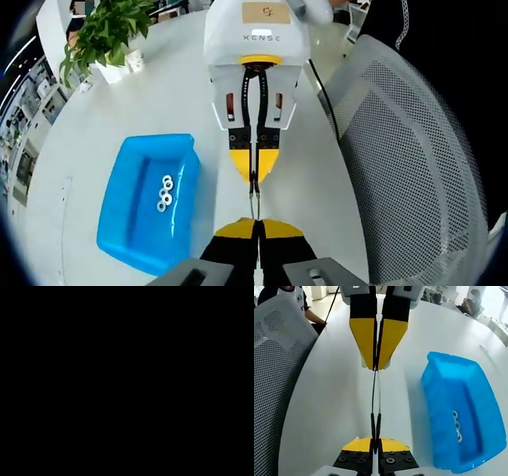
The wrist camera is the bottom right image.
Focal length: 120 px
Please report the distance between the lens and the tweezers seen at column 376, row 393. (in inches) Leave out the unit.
7.0

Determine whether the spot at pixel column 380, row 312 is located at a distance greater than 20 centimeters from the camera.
Yep.

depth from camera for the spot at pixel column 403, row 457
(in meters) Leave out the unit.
0.070

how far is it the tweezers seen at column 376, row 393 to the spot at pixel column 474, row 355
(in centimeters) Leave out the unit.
33.6

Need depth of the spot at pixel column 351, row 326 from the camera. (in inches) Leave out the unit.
3.5

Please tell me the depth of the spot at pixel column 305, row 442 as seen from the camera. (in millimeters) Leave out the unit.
119

